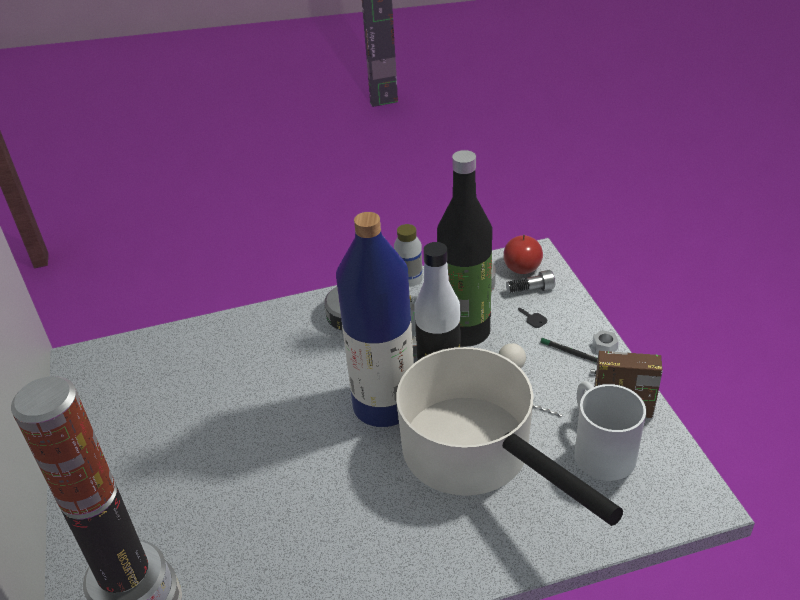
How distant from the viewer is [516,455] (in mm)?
1022

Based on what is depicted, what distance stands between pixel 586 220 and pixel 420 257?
4.734 ft

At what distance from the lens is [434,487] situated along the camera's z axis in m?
1.098

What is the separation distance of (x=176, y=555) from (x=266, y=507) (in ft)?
0.393

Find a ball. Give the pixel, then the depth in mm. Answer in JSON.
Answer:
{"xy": [514, 353], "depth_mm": 1224}

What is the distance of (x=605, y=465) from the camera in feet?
3.538

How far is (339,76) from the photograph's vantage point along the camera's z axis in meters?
3.546

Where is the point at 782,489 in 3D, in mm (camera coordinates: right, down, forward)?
(834, 413, 1914)

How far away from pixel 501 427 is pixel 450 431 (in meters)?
0.068

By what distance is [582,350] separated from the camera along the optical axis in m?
1.275

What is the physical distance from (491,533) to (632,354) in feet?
0.972

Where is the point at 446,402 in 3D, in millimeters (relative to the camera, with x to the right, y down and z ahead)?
(64, 141, 1206)

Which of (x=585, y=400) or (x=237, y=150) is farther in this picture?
(x=237, y=150)

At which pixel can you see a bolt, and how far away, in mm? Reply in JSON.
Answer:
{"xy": [533, 282], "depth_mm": 1363}

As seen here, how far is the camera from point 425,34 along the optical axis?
3.810 m

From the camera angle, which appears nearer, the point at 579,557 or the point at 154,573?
the point at 154,573

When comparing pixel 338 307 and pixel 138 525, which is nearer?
pixel 138 525

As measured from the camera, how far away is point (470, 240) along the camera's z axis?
3.843 feet

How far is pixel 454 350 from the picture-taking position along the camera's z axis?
115.5cm
